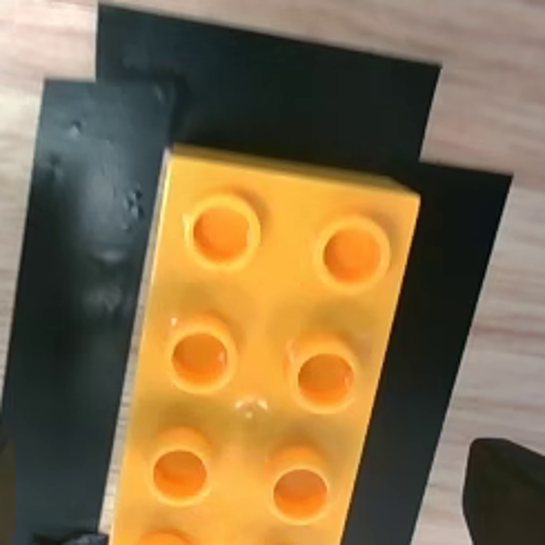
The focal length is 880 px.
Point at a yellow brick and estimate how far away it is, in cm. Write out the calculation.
Position in the image: (263, 414)
Edges: (132, 372), (369, 414)
Size in pixels = sqrt((369 - 132)^2 + (414 - 372)^2) = 241 px
Physical size ≈ 3.2 cm
Depth = focal length * physical size / size in pixels = 880 * 3.2 / 241 = 11.7 cm
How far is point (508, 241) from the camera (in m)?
0.135
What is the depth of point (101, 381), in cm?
14.3
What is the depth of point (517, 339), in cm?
13.9
